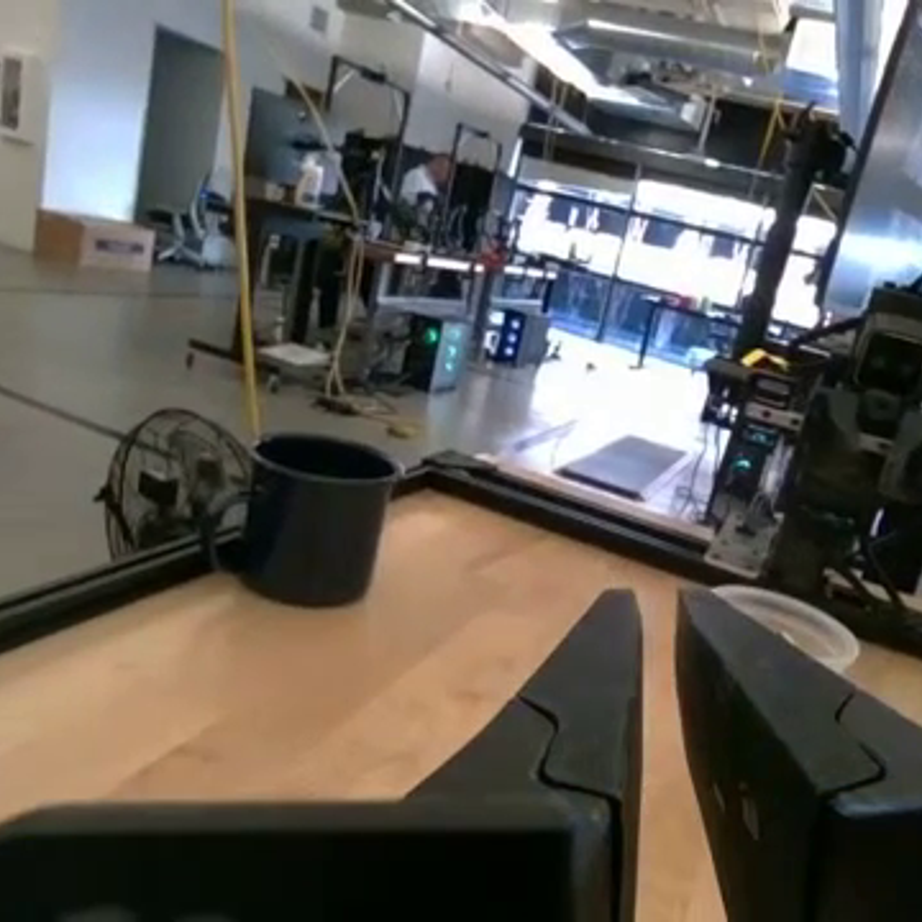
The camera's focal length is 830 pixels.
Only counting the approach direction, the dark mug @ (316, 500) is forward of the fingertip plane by 38.0 cm.
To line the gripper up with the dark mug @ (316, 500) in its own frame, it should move 17.2 cm left and 13.8 cm down.
